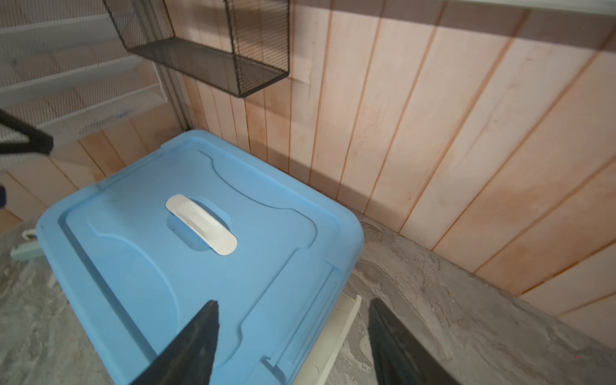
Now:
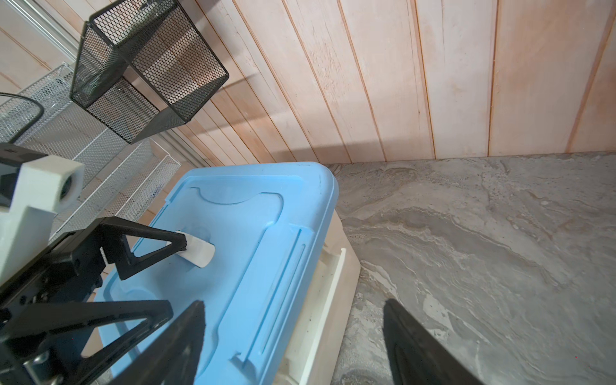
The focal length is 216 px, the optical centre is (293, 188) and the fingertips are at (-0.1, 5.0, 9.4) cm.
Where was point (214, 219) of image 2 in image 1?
[232, 206]
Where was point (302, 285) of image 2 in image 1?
[328, 316]
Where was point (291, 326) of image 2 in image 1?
[314, 347]
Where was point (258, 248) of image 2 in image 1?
[287, 265]
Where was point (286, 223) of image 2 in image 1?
[321, 256]
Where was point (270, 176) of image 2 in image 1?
[303, 197]
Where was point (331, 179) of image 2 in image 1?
[363, 235]
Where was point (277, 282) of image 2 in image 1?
[308, 306]
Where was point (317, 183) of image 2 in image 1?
[354, 234]
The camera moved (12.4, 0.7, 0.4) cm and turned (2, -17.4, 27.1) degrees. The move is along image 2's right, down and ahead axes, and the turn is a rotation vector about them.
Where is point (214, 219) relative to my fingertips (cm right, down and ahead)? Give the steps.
Match in image 1: (232, 206)
Lens distortion: small
Without the rotation = (232, 206) rotated by (-2, 17.4, -27.1) degrees = (313, 223)
Parallax in x = 313 - 214 = 99 px
Pixels from centre = 313 - 293 = 20 px
Depth = (focal length · move right - pixels from centre · move ahead) / parallax = (216 · 12.4 - 20 · 0.4) / 99 = (2678.4 - 8) / 99 = 2670.4 / 99 = 27.0 cm
Right of the camera ≈ -9.8 cm
Down from the camera ≈ 3.6 cm
Offset = (right, down, depth) - fingertips = (-9.8, 3.6, 27.0) - (-0.1, 5.0, 9.4) = (-9.7, -1.4, 17.6) cm
Between the fingers? no
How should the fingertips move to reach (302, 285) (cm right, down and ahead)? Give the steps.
Match in image 1: (328, 316)
Lens distortion: small
Without the rotation = (328, 316) rotated by (-2, 17.4, -27.1) degrees = (470, 294)
Parallax in x = 470 - 302 = 168 px
Pixels from centre = 470 - 293 = 177 px
Depth = (focal length · move right - pixels from centre · move ahead) / parallax = (216 · 12.4 - 177 · 0.4) / 168 = (2678.4 - 70.8) / 168 = 2607.6 / 168 = 15.5 cm
Right of the camera ≈ 0.7 cm
Down from the camera ≈ 6.5 cm
Offset = (right, down, depth) - fingertips = (0.7, 6.5, 15.5) - (-0.1, 5.0, 9.4) = (0.8, 1.5, 6.1) cm
Between the fingers? no
